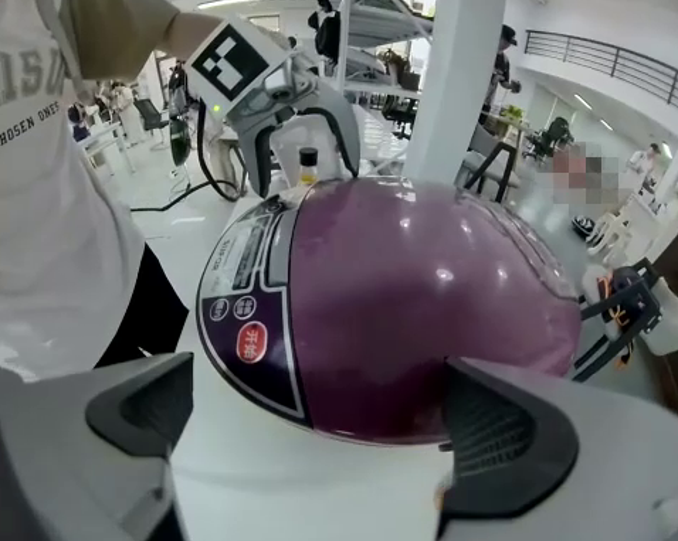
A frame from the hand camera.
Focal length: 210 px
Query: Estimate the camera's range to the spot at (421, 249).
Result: I'd say 0.139 m.
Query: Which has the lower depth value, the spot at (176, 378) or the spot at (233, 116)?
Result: The nearer one is the spot at (176, 378).
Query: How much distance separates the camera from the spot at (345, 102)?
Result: 0.180 m from the camera.
